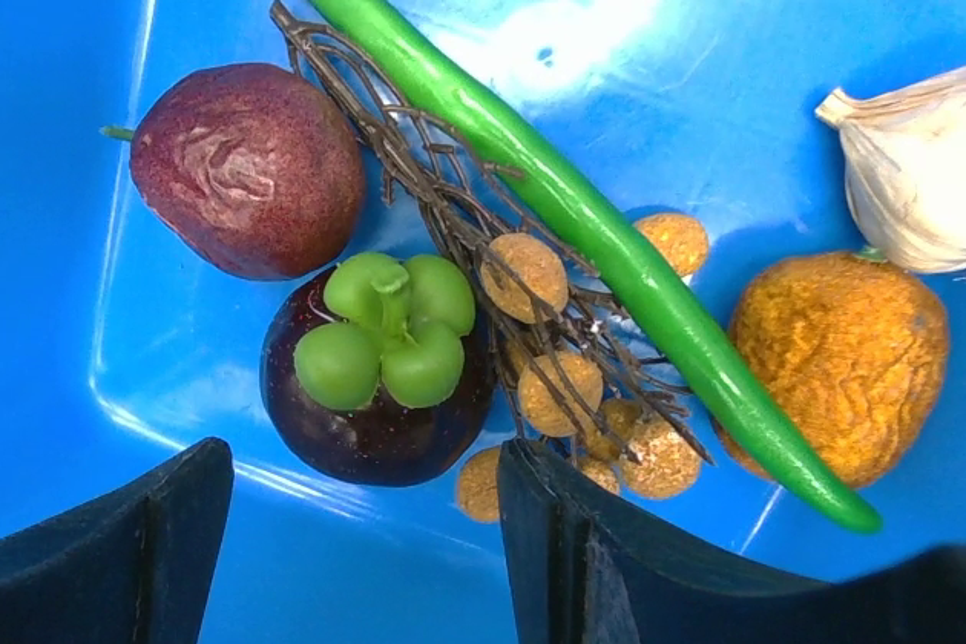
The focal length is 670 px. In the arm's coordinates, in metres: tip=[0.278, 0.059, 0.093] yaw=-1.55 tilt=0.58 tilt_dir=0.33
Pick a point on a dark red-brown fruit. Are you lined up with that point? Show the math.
Dark red-brown fruit: at (247, 154)
Going straight down, the gripper lands at: (378, 420)
Offset right in the picture ≈ -0.032 m
Offset up in the picture ≈ 0.063 m
Picture right, in the arm's axes = (cos(yaw), sin(yaw)) = (cos(-1.55), sin(-1.55)) = (0.021, -1.000)
Picture up, in the arm's axes = (-sin(yaw), cos(yaw)) = (1.000, 0.021)
Move = offset right × picture right + offset up × picture up = -0.032 × (0.021, -1.000) + 0.063 × (1.000, 0.021) = (0.062, 0.033) m
Goal = tip + move = (0.278, 0.059) + (0.062, 0.033) = (0.340, 0.092) m
Length of the move = √(0.062² + 0.033²) = 0.070 m
Lined up (within 0.02 m)? 0.070 ≥ 0.02, so no
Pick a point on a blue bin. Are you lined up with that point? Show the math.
Blue bin: at (3, 344)
Going straight down, the gripper lands at: (378, 420)
Offset right in the picture ≈ -0.119 m
Offset up in the picture ≈ 0.007 m
Picture right, in the arm's axes = (cos(yaw), sin(yaw)) = (cos(-1.55), sin(-1.55)) = (0.021, -1.000)
Picture up, in the arm's axes = (-sin(yaw), cos(yaw)) = (1.000, 0.021)
Move = offset right × picture right + offset up × picture up = -0.119 × (0.021, -1.000) + 0.007 × (1.000, 0.021) = (0.005, 0.119) m
Goal = tip + move = (0.278, 0.059) + (0.005, 0.119) = (0.283, 0.178) m
Length of the move = √(0.005² + 0.119²) = 0.119 m
Lined up (within 0.02 m)? 0.119 ≥ 0.02, so no
